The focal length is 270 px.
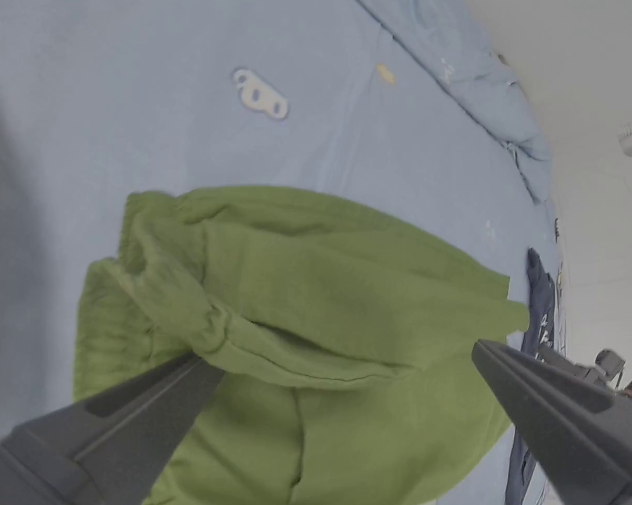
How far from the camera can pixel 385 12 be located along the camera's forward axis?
30.1 centimetres

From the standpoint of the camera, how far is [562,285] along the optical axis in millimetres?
752

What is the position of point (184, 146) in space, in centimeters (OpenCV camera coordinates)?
(-8.3, -6.3, 15.0)

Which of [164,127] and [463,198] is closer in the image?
[164,127]

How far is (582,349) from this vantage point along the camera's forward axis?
0.62 metres

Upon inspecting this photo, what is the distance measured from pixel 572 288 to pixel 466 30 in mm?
929

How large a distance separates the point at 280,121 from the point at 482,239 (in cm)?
35.2

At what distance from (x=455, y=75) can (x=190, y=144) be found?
45.8 cm

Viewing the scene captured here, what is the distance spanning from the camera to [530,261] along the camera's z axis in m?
0.52

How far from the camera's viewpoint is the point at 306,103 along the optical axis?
20.8cm

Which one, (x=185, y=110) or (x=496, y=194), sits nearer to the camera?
(x=185, y=110)

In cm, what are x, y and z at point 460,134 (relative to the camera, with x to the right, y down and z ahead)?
(24.7, -20.0, 39.1)

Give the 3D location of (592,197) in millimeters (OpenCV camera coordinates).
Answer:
(1094, -186, 724)

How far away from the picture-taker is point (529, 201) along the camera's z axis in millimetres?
623

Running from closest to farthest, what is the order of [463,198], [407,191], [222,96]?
[222,96] < [407,191] < [463,198]

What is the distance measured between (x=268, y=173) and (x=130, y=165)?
88 mm

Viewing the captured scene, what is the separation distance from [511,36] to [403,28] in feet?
4.04

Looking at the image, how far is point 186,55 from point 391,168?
0.694ft

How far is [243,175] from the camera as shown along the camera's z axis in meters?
0.17

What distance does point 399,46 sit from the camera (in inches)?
12.91

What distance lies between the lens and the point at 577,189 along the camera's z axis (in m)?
0.79

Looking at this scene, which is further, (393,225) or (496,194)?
(496,194)

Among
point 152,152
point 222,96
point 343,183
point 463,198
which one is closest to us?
point 152,152
